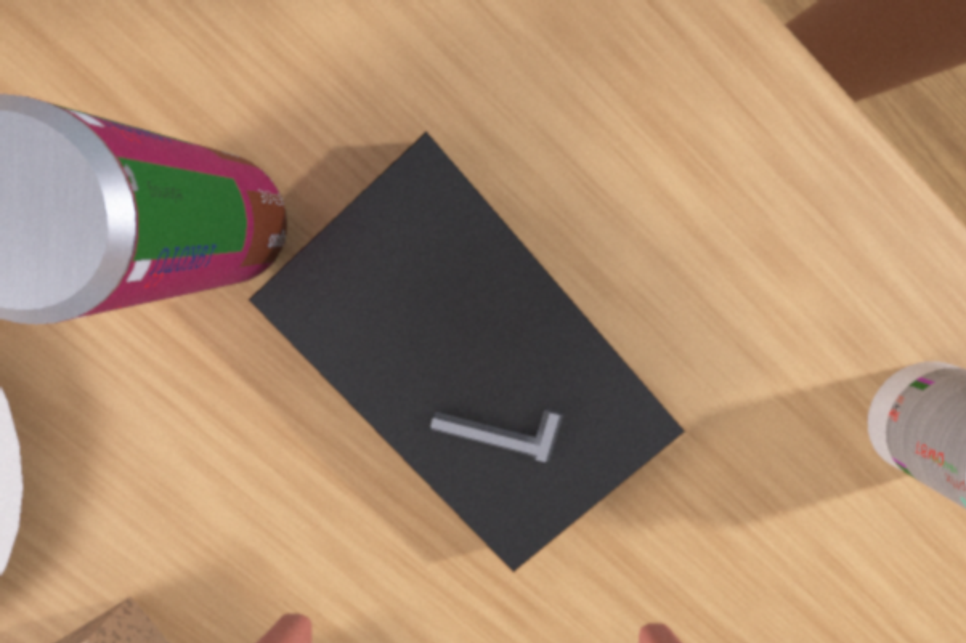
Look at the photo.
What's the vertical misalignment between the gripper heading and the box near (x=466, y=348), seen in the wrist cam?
up by 3.4 cm
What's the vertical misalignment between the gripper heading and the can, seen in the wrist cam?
up by 8.1 cm
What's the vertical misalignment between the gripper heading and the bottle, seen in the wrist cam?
up by 0.4 cm
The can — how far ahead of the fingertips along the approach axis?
4.9 cm
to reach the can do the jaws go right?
nope
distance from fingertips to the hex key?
14.4 cm
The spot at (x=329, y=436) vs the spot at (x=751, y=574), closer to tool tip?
the spot at (x=329, y=436)
